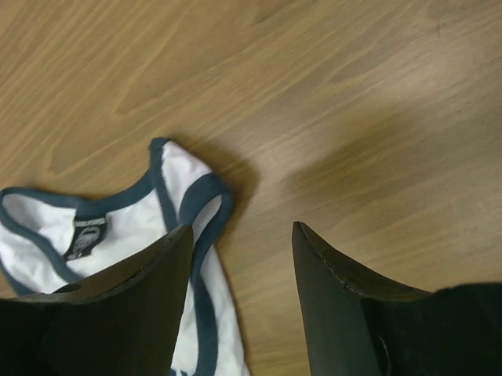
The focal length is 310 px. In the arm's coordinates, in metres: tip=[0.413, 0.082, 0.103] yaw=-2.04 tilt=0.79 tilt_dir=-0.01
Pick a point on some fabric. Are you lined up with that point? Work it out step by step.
Fabric: pixel (178, 192)
Where the gripper would land, going straight down: (287, 201)
Error right in the image ≈ -0.071 m
Error up in the image ≈ 0.005 m
Image right, in the arm's axes = (cos(yaw), sin(yaw)) = (cos(-2.04), sin(-2.04)) = (-0.452, -0.892)
Image up, in the arm's axes = (-sin(yaw), cos(yaw)) = (0.892, -0.452)
Move = error right * image right + error up * image up = -0.071 * (-0.452, -0.892) + 0.005 * (0.892, -0.452) = (0.037, 0.061) m
Goal = tip + move = (0.413, 0.082) + (0.037, 0.061) = (0.450, 0.143) m
Distance to move = sqrt(0.037^2 + 0.061^2) = 0.071 m
Lined up (within 0.02 m)? 0.071 >= 0.02, so no
